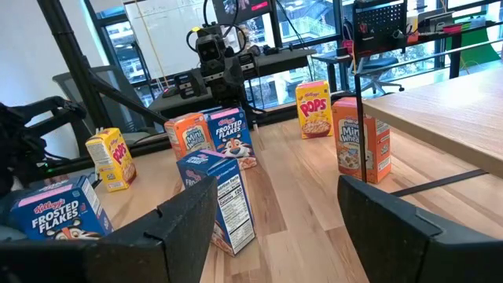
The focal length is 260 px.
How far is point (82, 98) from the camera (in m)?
0.674
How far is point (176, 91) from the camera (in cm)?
132.3
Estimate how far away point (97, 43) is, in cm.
318.2
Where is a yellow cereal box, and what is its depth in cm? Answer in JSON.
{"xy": [107, 148], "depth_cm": 52.8}
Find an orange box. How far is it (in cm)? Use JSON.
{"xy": [378, 154], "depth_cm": 37.4}
